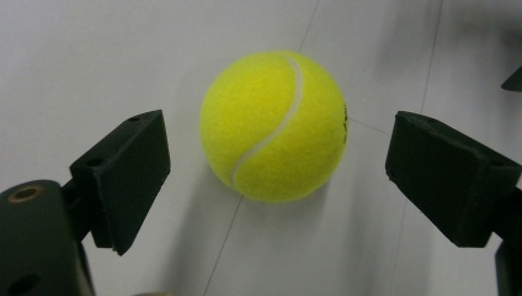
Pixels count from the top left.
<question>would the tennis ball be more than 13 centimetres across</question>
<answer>No.</answer>
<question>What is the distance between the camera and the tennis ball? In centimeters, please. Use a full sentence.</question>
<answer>Looking through the camera, the tennis ball is about 9.4 centimetres away.</answer>
